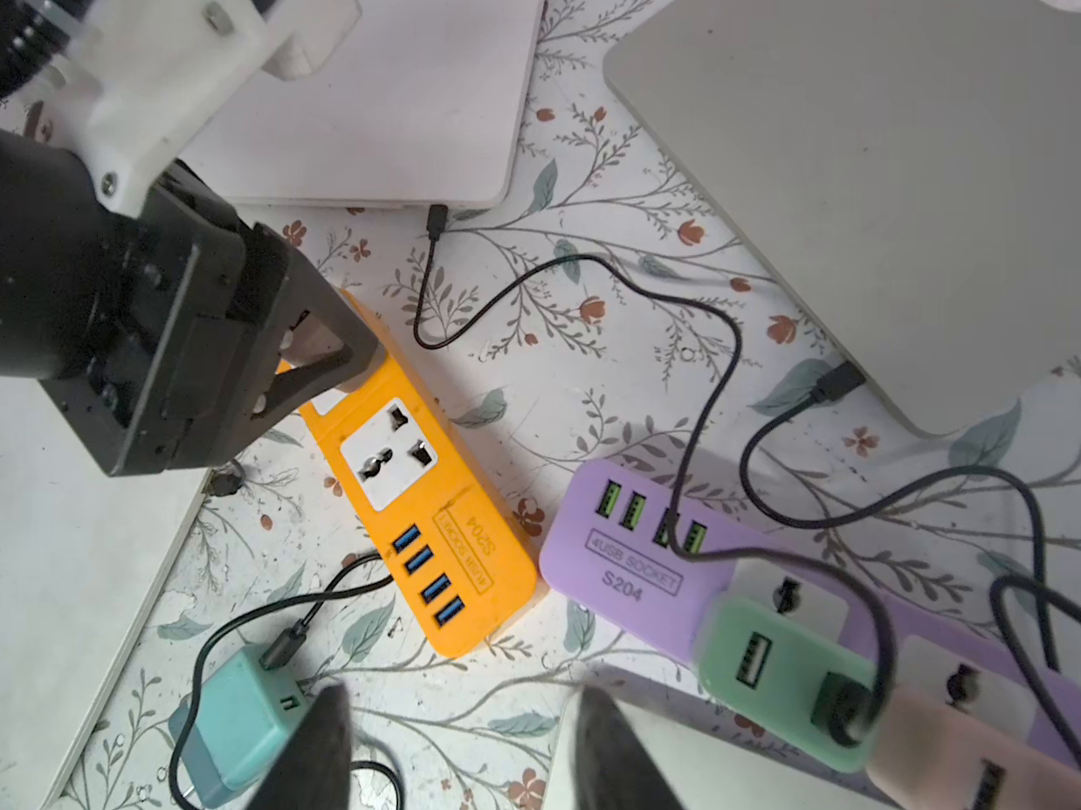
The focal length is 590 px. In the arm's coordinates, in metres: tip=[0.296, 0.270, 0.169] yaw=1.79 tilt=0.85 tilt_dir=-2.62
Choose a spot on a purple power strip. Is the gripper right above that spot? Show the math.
Purple power strip: pixel (606, 563)
Where the gripper would land: (589, 657)
Offset right in the image ≈ 0.012 m
Offset up in the image ≈ 0.031 m
Image right, in the arm's axes = (cos(yaw), sin(yaw)) = (cos(1.79), sin(1.79)) = (-0.217, 0.976)
Image up, in the arm's axes = (-sin(yaw), cos(yaw)) = (-0.976, -0.217)
Move = offset right × image right + offset up × image up = 0.012 × (-0.217, 0.976) + 0.031 × (-0.976, -0.217) = (-0.033, 0.005) m
New position = tip + move = (0.296, 0.270) + (-0.033, 0.005) = (0.263, 0.275) m
Distance to move = √((-0.033)² + 0.005²) = 0.033 m
Lined up (within 0.02 m)? 0.033 ≥ 0.02, so no
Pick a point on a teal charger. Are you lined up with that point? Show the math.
Teal charger: pixel (251, 712)
Where the gripper would land: (589, 657)
Offset right in the image ≈ -0.135 m
Offset up in the image ≈ -0.021 m
Image right, in the arm's axes = (cos(yaw), sin(yaw)) = (cos(1.79), sin(1.79)) = (-0.217, 0.976)
Image up, in the arm's axes = (-sin(yaw), cos(yaw)) = (-0.976, -0.217)
Move = offset right × image right + offset up × image up = -0.135 × (-0.217, 0.976) + (-0.021) × (-0.976, -0.217) = (0.050, -0.127) m
New position = tip + move = (0.296, 0.270) + (0.050, -0.127) = (0.346, 0.143) m
Distance to move = √(0.050² + (-0.127)²) = 0.136 m
Lined up (within 0.02 m)? 0.136 ≥ 0.02, so no
